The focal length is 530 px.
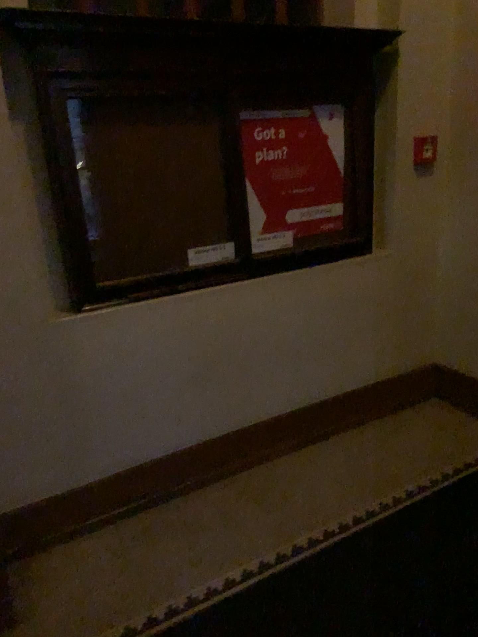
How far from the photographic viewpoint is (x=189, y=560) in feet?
6.93

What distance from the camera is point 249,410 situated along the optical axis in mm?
2670

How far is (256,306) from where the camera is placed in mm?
2551

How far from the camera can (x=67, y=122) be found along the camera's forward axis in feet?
6.61

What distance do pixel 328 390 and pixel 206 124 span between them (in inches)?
60.3

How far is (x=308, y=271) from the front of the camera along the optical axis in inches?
105

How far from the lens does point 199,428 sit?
2535 millimetres

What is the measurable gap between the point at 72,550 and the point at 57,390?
26.7 inches

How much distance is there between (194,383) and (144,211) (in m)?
0.82

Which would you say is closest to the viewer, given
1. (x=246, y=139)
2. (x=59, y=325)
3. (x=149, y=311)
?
(x=59, y=325)

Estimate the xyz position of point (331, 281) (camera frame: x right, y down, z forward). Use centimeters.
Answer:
(49, -16, 276)

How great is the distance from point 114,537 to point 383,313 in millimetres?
1819

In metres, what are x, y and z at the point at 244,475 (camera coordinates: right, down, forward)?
(0.03, 0.82, 2.65)

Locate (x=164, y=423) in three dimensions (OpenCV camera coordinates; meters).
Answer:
(-0.34, 0.51, 2.43)

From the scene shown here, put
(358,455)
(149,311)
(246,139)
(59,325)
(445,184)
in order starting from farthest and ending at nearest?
(445,184), (358,455), (246,139), (149,311), (59,325)

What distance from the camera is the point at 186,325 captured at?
7.82ft

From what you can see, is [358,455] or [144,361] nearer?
[144,361]

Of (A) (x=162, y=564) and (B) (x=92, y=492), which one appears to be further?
(B) (x=92, y=492)

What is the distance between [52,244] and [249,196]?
0.92 m

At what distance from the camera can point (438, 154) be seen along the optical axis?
2.92m

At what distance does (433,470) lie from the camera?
8.46 ft

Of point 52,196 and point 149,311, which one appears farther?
point 149,311

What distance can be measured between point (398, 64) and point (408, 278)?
1.14 meters
